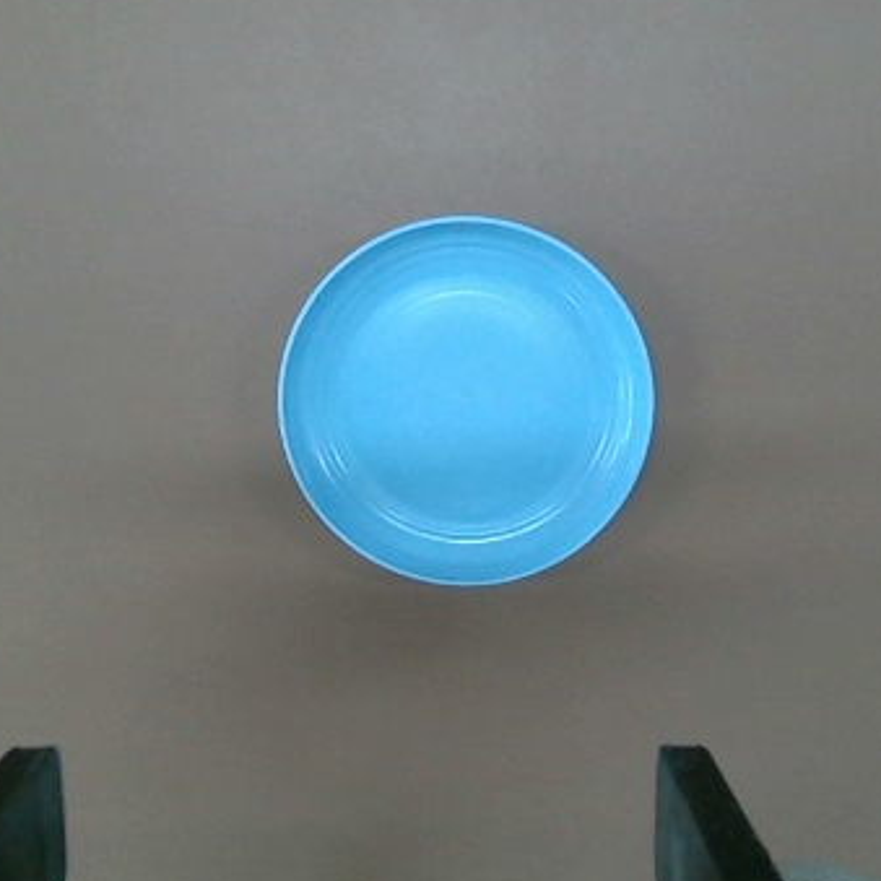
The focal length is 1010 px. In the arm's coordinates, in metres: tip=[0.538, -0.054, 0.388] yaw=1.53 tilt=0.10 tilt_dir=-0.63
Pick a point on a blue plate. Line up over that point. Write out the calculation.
Blue plate: at (466, 388)
Going straight down, the gripper lands at: (449, 378)
Gap right in the picture: about 0.009 m
Gap up in the picture: about -0.007 m
Picture right, in the arm's axes = (cos(yaw), sin(yaw)) = (cos(1.53), sin(1.53)) = (0.041, 0.999)
Picture up, in the arm's axes = (-sin(yaw), cos(yaw)) = (-0.999, 0.041)
Move = gap right * picture right + gap up * picture up = 0.009 * (0.041, 0.999) + (-0.007) * (-0.999, 0.041) = (0.007, 0.009) m
Target = tip + move = (0.538, -0.054) + (0.007, 0.009) = (0.545, -0.045) m
Length of the move = sqrt(0.007^2 + 0.009^2) = 0.011 m
Lined up to begin with (within 0.02 m)? 0.011 < 0.02, so yes
